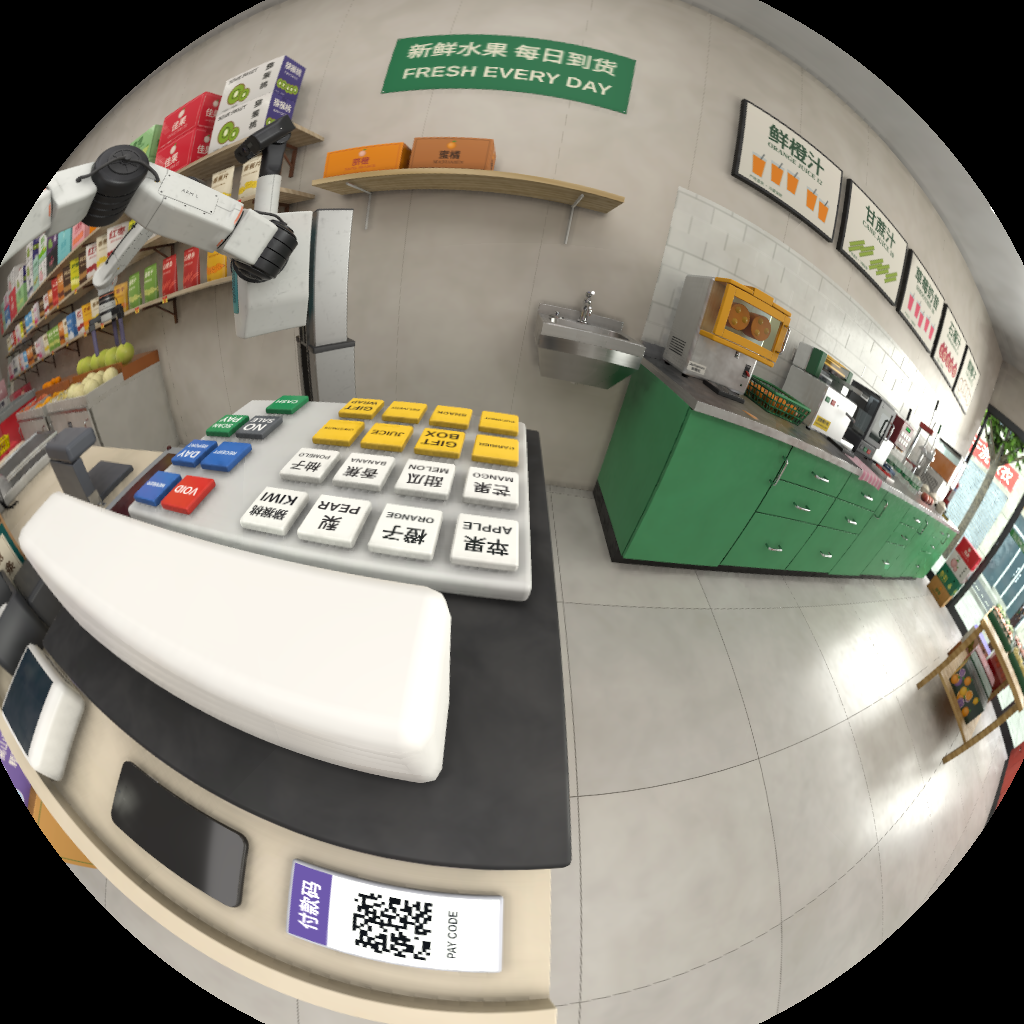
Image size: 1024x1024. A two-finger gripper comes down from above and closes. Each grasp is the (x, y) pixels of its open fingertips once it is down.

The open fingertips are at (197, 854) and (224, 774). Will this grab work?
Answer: No

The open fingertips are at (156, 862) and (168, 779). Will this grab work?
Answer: Yes

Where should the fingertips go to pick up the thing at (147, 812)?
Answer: [[167, 873], [184, 788]]

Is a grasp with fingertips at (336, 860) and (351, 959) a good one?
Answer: Yes

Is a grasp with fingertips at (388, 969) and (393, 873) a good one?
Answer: Yes

